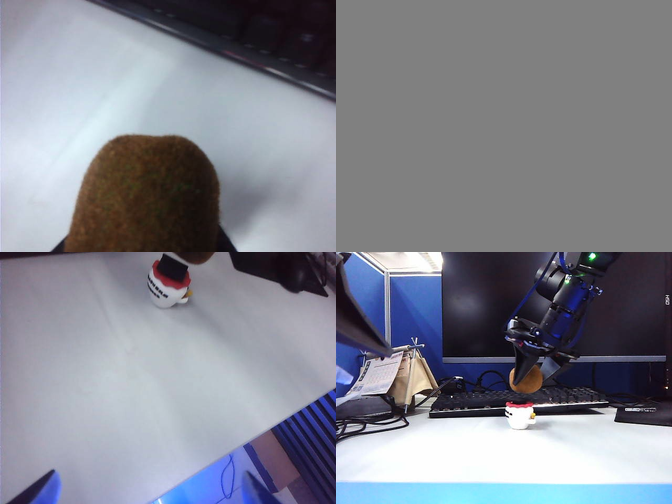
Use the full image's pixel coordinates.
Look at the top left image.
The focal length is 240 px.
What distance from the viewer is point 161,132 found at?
7.29 inches

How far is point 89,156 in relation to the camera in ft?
0.635

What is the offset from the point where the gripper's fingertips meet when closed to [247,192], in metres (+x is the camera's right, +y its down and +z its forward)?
(0.062, 0.011, 0.073)

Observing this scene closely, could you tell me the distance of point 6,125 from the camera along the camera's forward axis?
0.211 metres

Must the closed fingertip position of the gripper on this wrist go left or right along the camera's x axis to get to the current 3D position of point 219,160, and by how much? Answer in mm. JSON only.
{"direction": "right", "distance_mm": 44}

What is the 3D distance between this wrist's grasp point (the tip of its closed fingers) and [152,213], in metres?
0.034

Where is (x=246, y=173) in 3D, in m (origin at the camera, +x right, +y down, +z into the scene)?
(0.053, 0.034, 0.171)

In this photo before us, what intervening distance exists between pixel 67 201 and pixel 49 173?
0.094 ft

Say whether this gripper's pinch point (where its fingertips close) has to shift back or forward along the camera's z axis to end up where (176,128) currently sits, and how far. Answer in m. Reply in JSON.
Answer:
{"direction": "forward", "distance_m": 0.088}

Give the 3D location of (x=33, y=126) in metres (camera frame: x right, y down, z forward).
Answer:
(-0.118, 0.001, 0.206)

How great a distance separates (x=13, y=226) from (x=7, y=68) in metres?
0.139

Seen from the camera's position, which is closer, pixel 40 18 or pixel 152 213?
pixel 152 213

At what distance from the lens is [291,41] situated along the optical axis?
0.454ft

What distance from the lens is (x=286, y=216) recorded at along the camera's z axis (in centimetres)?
16.2

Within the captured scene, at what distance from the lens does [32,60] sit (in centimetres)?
21.5

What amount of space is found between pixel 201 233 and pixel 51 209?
0.168 meters

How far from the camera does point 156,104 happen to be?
0.189m

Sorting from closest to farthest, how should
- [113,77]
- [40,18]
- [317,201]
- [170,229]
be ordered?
[170,229] → [317,201] → [113,77] → [40,18]

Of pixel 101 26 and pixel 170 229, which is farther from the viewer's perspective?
pixel 101 26

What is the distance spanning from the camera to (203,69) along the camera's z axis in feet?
0.609

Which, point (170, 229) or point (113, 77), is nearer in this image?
point (170, 229)

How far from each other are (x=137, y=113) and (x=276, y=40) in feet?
0.360

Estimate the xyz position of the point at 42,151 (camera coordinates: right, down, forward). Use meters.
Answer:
(-0.108, 0.022, 0.202)

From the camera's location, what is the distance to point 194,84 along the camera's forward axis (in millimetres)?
186

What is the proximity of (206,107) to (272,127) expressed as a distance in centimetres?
4.9

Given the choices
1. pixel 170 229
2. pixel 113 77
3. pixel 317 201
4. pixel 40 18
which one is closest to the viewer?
pixel 170 229

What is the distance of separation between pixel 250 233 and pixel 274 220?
0.019 meters
